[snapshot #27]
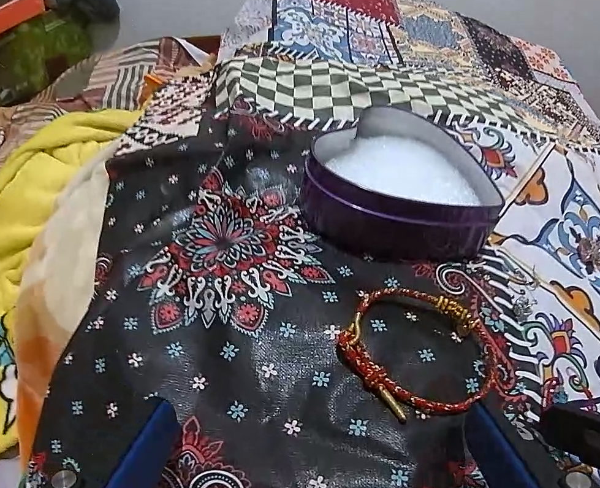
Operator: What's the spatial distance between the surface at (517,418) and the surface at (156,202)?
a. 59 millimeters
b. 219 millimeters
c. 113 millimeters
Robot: b
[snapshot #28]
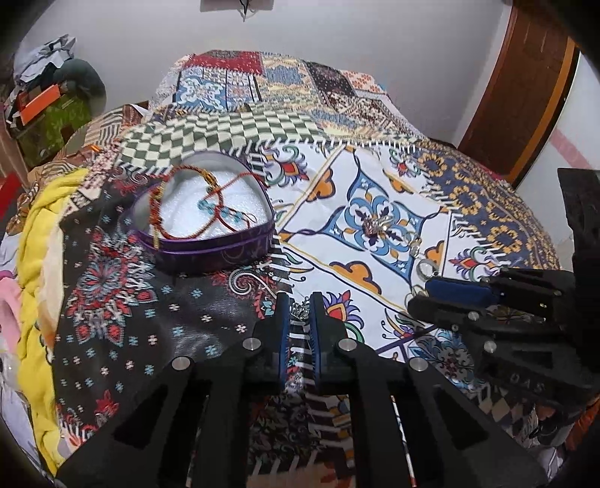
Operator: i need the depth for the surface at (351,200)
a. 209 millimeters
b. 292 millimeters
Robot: a
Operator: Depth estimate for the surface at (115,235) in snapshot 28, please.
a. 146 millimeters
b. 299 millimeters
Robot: a
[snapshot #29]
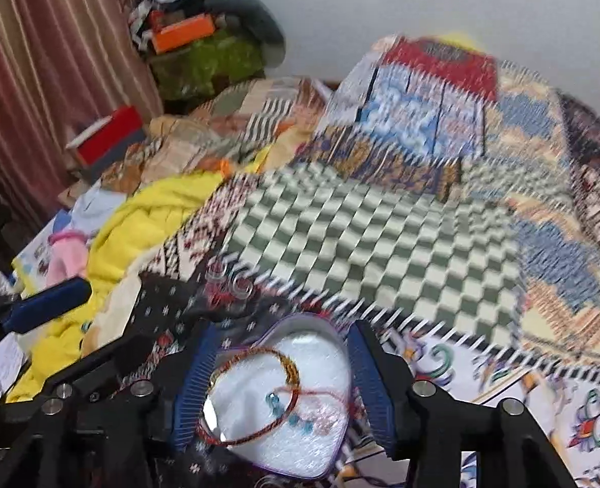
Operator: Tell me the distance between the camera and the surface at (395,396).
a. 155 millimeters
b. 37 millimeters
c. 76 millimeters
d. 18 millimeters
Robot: c
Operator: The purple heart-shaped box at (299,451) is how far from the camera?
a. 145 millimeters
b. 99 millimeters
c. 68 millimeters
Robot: a
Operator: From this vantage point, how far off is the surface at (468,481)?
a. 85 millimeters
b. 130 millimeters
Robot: b
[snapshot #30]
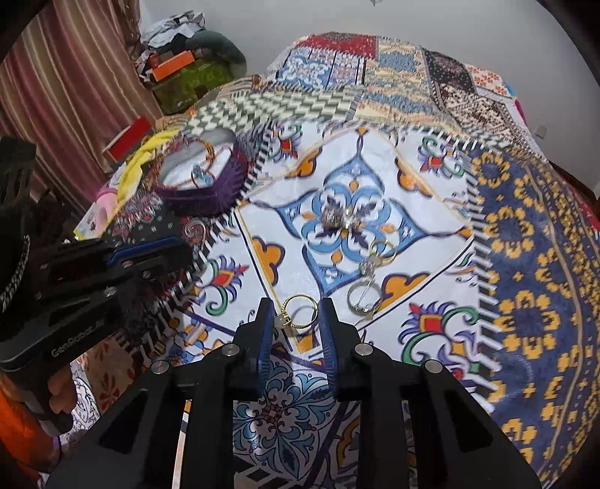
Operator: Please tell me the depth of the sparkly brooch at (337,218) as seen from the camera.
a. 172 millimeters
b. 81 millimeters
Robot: a
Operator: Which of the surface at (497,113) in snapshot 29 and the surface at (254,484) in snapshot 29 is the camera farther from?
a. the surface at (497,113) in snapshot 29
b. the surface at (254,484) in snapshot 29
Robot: a
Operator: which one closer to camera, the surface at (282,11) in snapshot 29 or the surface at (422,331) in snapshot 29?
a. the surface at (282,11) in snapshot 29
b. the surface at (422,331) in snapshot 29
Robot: b
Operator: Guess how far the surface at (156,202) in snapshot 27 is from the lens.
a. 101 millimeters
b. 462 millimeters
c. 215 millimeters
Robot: c
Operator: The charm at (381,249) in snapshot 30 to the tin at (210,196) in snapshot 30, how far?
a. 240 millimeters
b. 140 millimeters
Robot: b
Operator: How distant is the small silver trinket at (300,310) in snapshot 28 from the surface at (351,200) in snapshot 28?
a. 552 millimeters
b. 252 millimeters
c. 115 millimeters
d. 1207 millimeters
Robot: c
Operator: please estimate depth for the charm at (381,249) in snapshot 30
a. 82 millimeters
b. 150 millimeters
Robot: b
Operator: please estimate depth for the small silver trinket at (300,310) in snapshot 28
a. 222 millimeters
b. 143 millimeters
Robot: b
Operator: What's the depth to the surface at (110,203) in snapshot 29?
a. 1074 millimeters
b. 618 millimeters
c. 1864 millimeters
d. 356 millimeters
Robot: b
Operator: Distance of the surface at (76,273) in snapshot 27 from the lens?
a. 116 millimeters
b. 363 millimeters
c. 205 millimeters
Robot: c
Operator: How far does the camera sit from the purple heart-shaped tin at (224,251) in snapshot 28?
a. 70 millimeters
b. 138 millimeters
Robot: b
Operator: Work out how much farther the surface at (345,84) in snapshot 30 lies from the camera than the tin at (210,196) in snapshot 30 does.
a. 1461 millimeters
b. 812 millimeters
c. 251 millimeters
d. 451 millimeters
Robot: c
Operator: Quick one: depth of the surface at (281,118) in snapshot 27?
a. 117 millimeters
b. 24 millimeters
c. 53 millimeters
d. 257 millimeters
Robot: d
